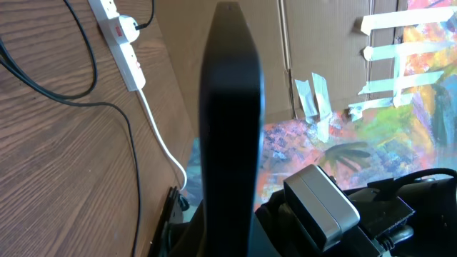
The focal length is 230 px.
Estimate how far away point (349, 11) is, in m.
0.813
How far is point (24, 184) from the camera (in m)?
0.254
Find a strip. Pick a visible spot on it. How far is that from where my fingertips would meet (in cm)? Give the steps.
Where the fingertips would meet: at (226, 211), depth ~ 9.5 cm
Strip: at (425, 78), depth ~ 92.5 cm
Forward = object depth - fingertip depth = 92.5 - 9.5 = 83.0 cm
Right of the fingertips ~ 79.5 cm
Down from the fingertips ~ -23.6 cm
Total distance = sqrt(forward**2 + right**2 + down**2) = sqrt(83.0**2 + 79.5**2 + (-23.6)**2) = 117.3 cm
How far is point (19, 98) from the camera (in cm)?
26.7
